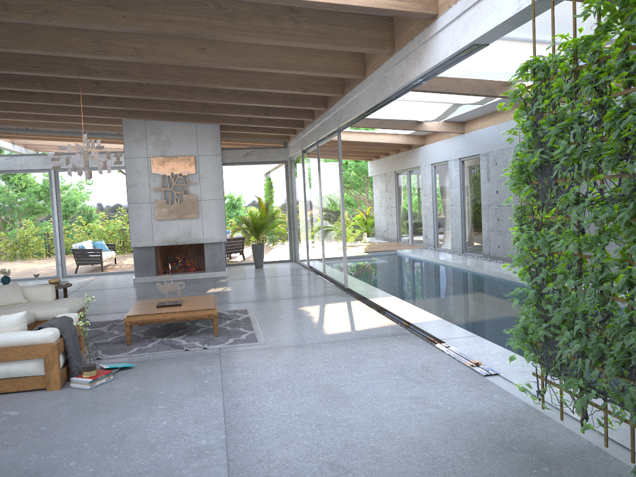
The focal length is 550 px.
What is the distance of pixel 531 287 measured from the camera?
146 inches

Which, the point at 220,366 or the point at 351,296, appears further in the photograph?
the point at 351,296

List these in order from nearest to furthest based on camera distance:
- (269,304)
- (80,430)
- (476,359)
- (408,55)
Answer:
1. (80,430)
2. (476,359)
3. (408,55)
4. (269,304)

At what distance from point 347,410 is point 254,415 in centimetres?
68

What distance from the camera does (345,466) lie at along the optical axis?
10.4ft

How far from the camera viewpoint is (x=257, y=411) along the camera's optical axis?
161 inches

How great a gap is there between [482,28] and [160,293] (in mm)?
7749

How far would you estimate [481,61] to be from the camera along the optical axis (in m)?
7.90

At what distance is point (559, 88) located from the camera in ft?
10.5

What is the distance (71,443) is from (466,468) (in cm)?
255

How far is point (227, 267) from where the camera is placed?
1410 cm

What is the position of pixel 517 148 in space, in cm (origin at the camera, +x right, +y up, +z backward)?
(127, 57, -352)

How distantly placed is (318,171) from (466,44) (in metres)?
7.03

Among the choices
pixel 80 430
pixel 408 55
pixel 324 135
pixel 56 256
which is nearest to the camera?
pixel 80 430

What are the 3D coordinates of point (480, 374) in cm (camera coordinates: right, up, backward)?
(139, -116, -471)

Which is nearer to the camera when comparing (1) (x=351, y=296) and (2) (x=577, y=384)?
(2) (x=577, y=384)

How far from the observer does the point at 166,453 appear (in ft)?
11.3

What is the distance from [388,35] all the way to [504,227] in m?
7.34

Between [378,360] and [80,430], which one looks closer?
[80,430]

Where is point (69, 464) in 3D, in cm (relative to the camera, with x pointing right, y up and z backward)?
(-151, -138, -336)

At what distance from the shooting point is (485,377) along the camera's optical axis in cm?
458

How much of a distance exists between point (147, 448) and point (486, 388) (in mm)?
2547

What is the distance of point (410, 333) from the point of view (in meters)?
6.23
